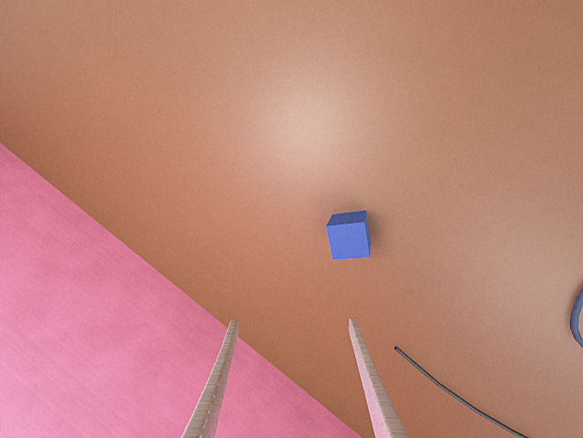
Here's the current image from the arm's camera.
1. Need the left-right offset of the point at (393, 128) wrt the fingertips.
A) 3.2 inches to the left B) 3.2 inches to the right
B) 3.2 inches to the right
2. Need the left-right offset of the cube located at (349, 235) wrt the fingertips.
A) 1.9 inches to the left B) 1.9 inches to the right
B) 1.9 inches to the right
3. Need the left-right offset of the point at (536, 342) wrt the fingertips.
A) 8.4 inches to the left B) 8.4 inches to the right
B) 8.4 inches to the right
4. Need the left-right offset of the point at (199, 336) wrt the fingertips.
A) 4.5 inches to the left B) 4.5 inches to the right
A) 4.5 inches to the left
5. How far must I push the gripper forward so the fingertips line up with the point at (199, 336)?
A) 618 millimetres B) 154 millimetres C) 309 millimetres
B) 154 millimetres
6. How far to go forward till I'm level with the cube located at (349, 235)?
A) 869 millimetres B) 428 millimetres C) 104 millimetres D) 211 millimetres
C) 104 millimetres
